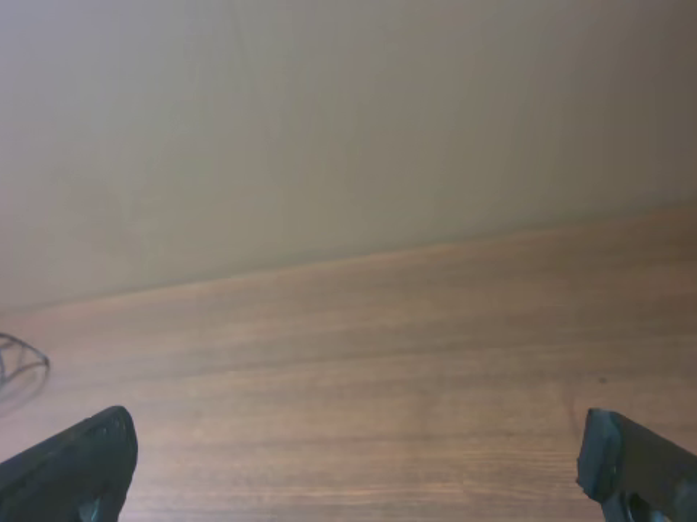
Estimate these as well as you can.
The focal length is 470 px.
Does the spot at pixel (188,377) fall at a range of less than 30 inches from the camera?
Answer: Yes.
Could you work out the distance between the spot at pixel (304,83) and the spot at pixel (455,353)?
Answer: 14.6 inches.
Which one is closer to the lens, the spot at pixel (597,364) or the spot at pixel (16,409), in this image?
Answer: The spot at pixel (597,364).
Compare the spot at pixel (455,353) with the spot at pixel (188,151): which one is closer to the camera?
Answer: The spot at pixel (455,353).
